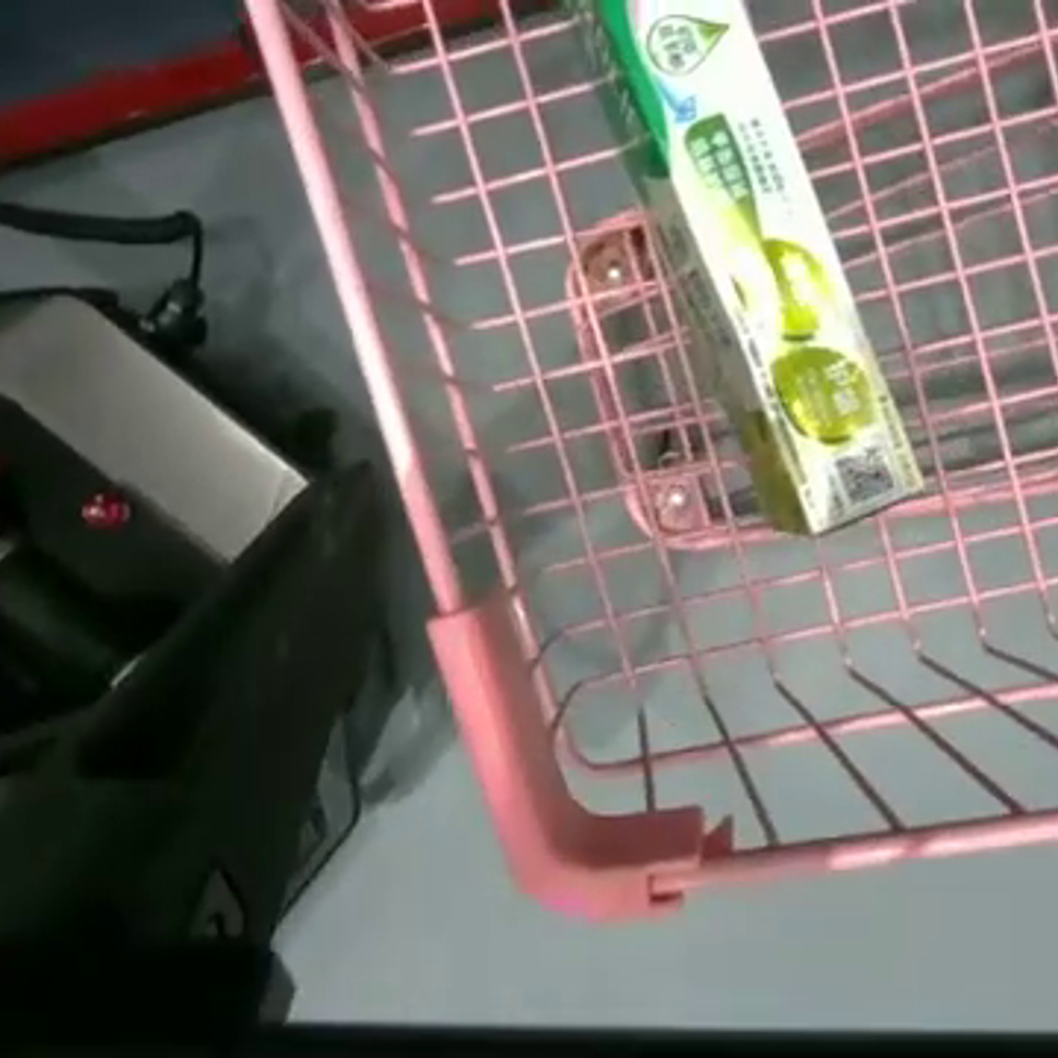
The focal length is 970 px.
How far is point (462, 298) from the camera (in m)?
0.966
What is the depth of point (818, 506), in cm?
32.2
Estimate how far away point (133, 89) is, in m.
0.881
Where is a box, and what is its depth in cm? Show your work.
Position in the image: (753, 265)
Opposite edges: (680, 276), (823, 222)
Span in the image = √((823 - 680)² + (276 - 222)²) = 153 px
Physical span ≈ 5.1 cm
Depth = focal length × physical span / span in the image = 970 × 5.1 / 153 = 32.3 cm
